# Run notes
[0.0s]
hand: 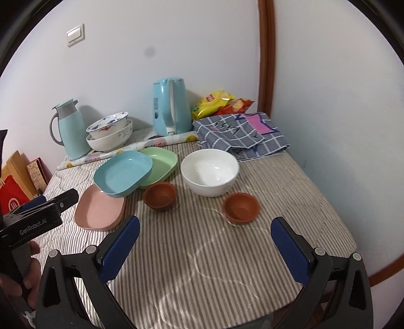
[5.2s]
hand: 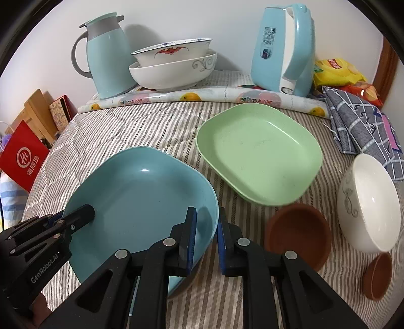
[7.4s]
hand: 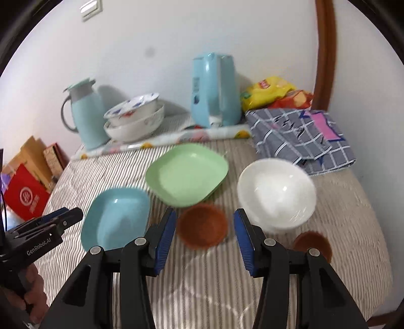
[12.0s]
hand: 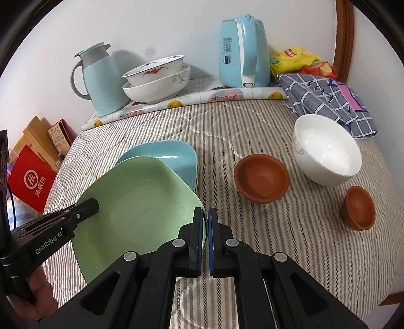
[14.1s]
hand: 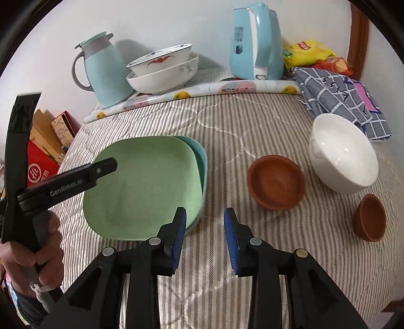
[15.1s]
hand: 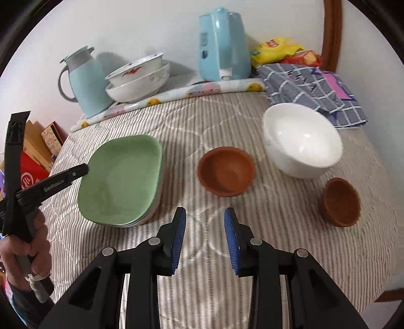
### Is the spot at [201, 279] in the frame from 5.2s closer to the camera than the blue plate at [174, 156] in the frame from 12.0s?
yes

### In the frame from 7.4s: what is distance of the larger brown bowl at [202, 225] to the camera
about 23.1 cm

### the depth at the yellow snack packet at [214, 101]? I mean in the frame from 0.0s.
about 54.5 cm

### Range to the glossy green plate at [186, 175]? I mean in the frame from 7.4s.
about 31.7 cm

